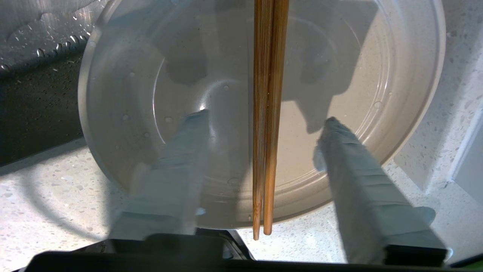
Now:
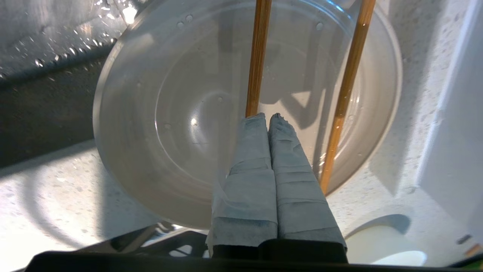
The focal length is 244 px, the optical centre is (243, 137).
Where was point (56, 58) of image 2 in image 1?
[56, 47]
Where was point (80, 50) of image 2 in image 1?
[81, 37]
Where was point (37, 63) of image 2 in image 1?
[37, 53]
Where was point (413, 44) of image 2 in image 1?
[462, 12]
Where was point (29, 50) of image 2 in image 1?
[28, 39]
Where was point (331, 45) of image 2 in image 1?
[357, 20]
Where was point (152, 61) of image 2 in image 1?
[145, 45]
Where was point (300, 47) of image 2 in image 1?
[320, 23]
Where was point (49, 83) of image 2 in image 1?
[50, 73]
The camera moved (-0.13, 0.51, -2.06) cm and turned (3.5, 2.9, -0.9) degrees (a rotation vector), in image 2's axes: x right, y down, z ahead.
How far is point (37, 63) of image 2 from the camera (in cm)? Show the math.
In image 1: (37, 53)
Lens distortion: small
Without the rotation = (37, 53) rotated by (-3.5, -2.9, 0.9) degrees = (21, 63)
Parallax in x = 21 - 37 = -16 px
Pixels from centre = 21 - 243 = -222 px
Depth = (focal length * move right - pixels from centre * move ahead) / parallax = (244 * (-0.13) - (-222) * (-2.06)) / (-16) = (-31.72 - 457.32) / (-16) = -489.04 / (-16) = 30.6 cm
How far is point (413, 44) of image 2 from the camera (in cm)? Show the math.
In image 1: (462, 12)
Lens distortion: small
Without the rotation = (462, 12) rotated by (-3.5, -2.9, 0.9) degrees = (437, 38)
Parallax in x = 437 - 413 = 24 px
Pixels from centre = 437 - 243 = 194 px
Depth = (focal length * move right - pixels from centre * move ahead) / parallax = (244 * (-0.13) - 194 * (-2.06)) / 24 = (-31.72 - (-399.64)) / 24 = 367.92 / 24 = 15.3 cm
